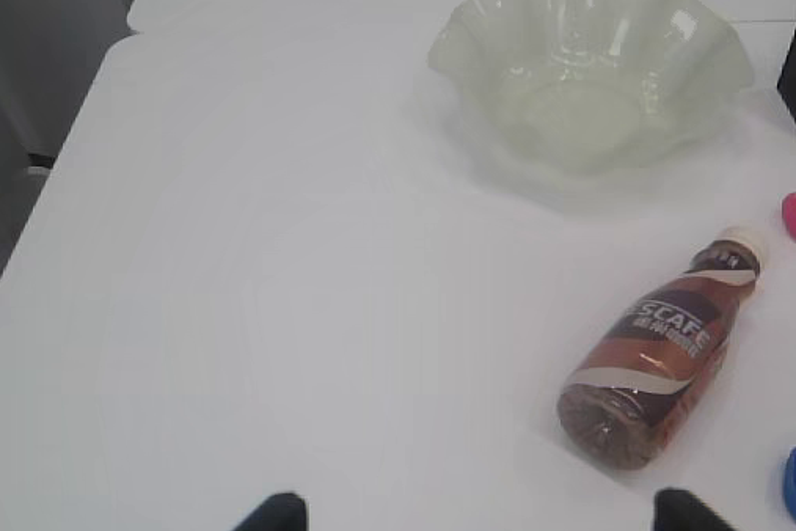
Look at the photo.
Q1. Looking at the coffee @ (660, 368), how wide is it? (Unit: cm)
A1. About 5.4 cm, judging by the image.

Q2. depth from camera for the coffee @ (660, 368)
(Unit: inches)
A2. About 14.5 in.

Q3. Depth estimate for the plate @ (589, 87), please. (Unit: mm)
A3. The camera is 603 mm from the plate @ (589, 87).

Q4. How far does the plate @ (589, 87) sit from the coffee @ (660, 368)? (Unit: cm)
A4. That's roughly 31.6 cm.

